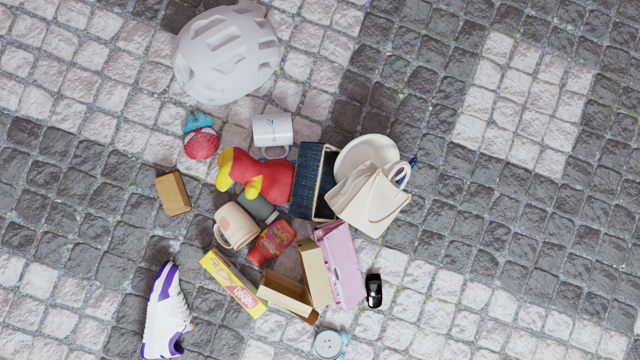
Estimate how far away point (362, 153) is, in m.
1.131
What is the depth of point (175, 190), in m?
1.123
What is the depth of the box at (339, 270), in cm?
113.8
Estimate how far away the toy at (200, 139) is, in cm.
116.7
